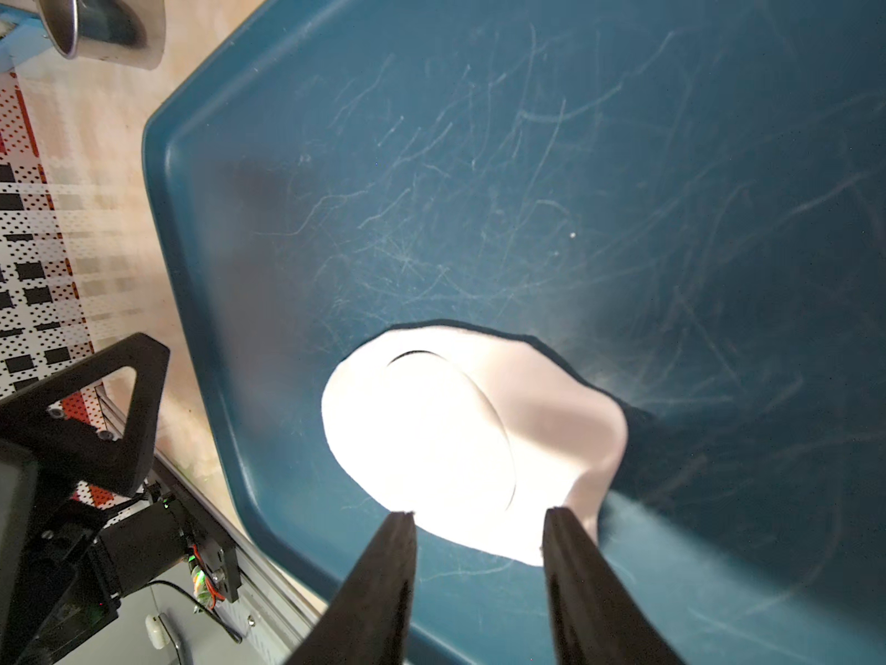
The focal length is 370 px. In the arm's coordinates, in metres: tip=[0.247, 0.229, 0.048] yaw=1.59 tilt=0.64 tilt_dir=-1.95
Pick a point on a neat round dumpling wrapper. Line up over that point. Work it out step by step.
Neat round dumpling wrapper: pixel (444, 436)
Spot straight below the gripper: (531, 475)
Gap right in the image ≈ -0.035 m
Gap up in the image ≈ 0.002 m
Image right, in the arm's axes = (cos(yaw), sin(yaw)) = (cos(1.59), sin(1.59)) = (-0.019, 1.000)
Image up, in the arm's axes = (-sin(yaw), cos(yaw)) = (-1.000, -0.019)
Move = gap right × image right + gap up × image up = -0.035 × (-0.019, 1.000) + 0.002 × (-1.000, -0.019) = (-0.001, -0.035) m
New position = tip + move = (0.247, 0.229) + (-0.001, -0.035) = (0.246, 0.194) m
Length of the move = √((-0.001)² + (-0.035)²) = 0.035 m
Lined up to begin with (within 0.02 m)? 0.035 ≥ 0.02, so no
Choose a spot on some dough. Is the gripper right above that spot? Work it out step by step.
Dough: pixel (601, 436)
Spot straight below the gripper: (531, 475)
Gap right in the image ≈ 0.020 m
Gap up in the image ≈ 0.019 m
Image right, in the arm's axes = (cos(yaw), sin(yaw)) = (cos(1.59), sin(1.59)) = (-0.019, 1.000)
Image up, in the arm's axes = (-sin(yaw), cos(yaw)) = (-1.000, -0.019)
Move = gap right × image right + gap up × image up = 0.020 × (-0.019, 1.000) + 0.019 × (-1.000, -0.019) = (-0.019, 0.020) m
New position = tip + move = (0.247, 0.229) + (-0.019, 0.020) = (0.228, 0.249) m
Length of the move = √((-0.019)² + 0.020²) = 0.028 m
Lined up (within 0.02 m)? 0.028 ≥ 0.02, so no
